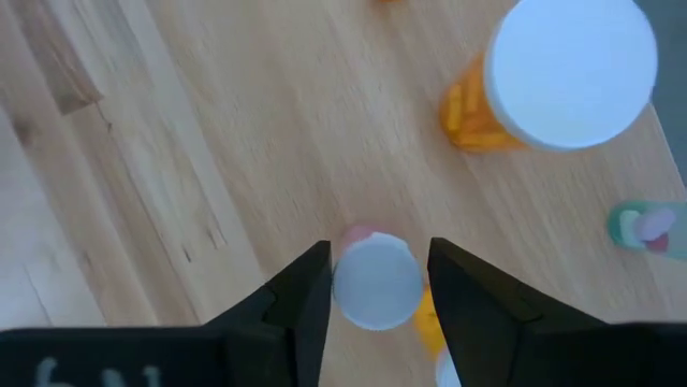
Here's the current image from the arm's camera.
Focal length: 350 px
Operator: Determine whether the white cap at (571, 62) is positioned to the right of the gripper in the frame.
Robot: yes
